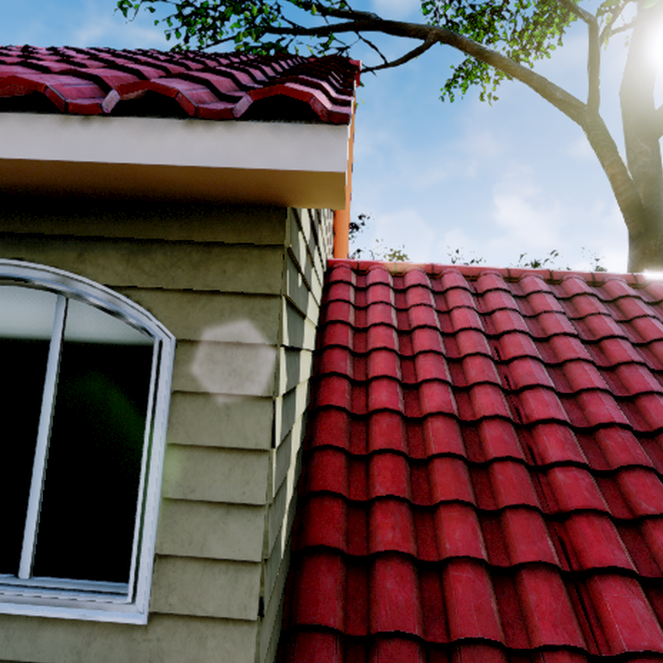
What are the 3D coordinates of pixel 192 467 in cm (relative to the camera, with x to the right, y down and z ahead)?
(-67, 64, 225)

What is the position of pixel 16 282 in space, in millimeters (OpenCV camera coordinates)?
(-1634, -264, 2352)

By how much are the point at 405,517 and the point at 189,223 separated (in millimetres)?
2647

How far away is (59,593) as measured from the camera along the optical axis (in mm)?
2221

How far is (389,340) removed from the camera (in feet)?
16.6

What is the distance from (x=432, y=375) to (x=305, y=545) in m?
2.04

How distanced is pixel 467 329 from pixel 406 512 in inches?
93.1

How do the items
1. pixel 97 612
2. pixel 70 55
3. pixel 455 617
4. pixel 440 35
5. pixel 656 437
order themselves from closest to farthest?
pixel 97 612 → pixel 455 617 → pixel 70 55 → pixel 656 437 → pixel 440 35

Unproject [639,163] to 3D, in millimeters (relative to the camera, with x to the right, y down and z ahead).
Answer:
(8315, -4567, 12025)

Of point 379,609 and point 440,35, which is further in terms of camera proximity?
point 440,35

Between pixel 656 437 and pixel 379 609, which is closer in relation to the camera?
pixel 379 609

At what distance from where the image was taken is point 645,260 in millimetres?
11768

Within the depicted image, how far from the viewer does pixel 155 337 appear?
89.2 inches

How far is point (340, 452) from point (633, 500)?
7.66 ft

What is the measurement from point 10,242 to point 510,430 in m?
4.00

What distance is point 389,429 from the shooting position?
13.6 feet

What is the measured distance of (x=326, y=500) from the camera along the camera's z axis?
364 centimetres

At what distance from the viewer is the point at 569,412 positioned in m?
4.45

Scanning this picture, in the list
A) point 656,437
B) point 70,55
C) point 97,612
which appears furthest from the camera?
point 656,437

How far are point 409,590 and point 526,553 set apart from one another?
0.89 m

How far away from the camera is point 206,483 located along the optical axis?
88.3 inches

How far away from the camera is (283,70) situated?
3946mm

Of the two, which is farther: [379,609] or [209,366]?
[379,609]
